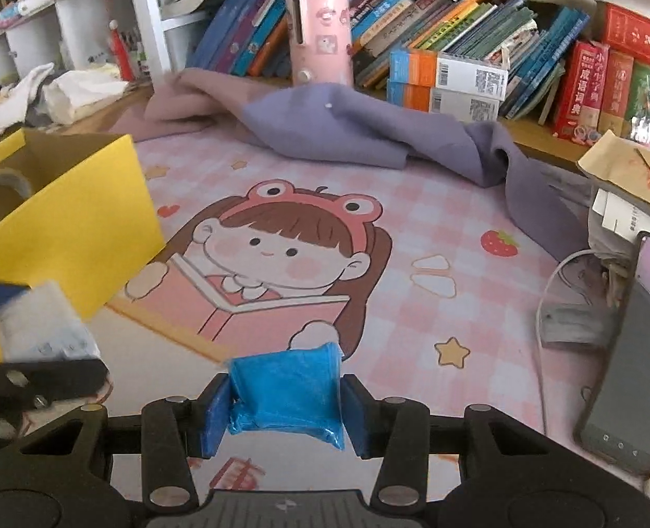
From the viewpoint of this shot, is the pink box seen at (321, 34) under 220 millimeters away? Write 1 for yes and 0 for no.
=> 0
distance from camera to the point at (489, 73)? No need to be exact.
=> 389 millimeters.
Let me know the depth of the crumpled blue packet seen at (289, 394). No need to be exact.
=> 127 millimeters.
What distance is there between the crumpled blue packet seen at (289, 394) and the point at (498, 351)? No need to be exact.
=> 181 millimeters.
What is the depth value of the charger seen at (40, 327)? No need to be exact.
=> 129 millimeters.
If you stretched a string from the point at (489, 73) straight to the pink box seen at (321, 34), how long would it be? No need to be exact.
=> 206 millimeters.
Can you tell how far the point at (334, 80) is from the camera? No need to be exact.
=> 468 millimeters.
